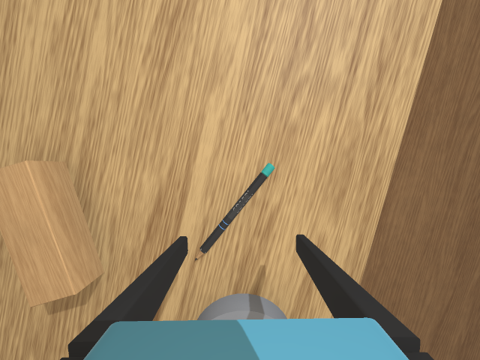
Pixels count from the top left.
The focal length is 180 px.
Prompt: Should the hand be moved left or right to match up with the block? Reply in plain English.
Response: From what I can see, left.

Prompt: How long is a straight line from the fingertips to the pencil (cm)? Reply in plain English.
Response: About 4.8 centimeters from the pencil.

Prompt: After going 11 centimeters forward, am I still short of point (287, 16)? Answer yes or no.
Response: no

